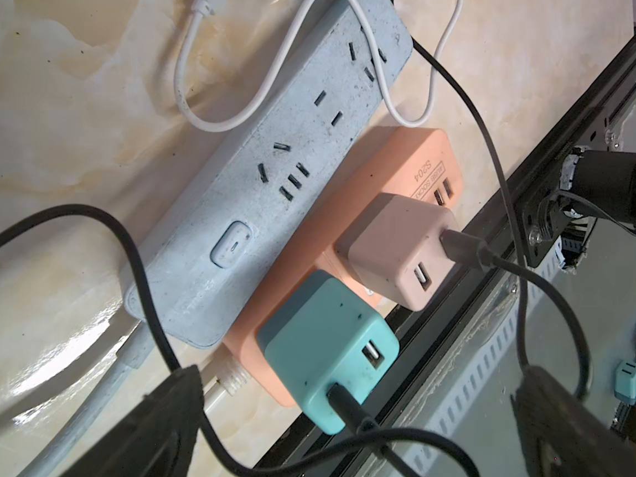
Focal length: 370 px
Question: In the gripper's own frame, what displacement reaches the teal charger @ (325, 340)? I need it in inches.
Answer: left by 0.4, down by 0.9, forward by 1.4

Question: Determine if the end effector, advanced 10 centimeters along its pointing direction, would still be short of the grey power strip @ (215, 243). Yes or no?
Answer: no

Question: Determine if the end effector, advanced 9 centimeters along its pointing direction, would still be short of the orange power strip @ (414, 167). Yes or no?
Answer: yes

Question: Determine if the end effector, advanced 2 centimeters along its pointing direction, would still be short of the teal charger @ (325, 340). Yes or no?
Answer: yes

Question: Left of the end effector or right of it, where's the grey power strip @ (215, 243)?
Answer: left

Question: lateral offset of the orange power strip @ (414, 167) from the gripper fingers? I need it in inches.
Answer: right by 1.4

